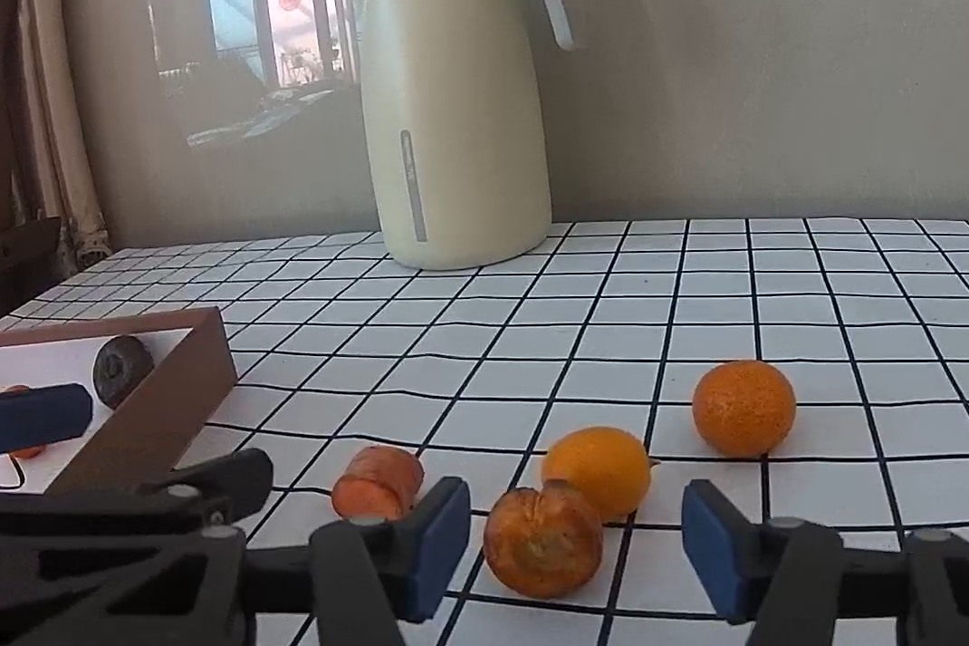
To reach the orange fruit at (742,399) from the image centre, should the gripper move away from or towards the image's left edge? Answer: away from
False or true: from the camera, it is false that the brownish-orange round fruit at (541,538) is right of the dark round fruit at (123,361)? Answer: false
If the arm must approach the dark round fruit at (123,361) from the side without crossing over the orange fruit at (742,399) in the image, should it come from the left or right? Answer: left
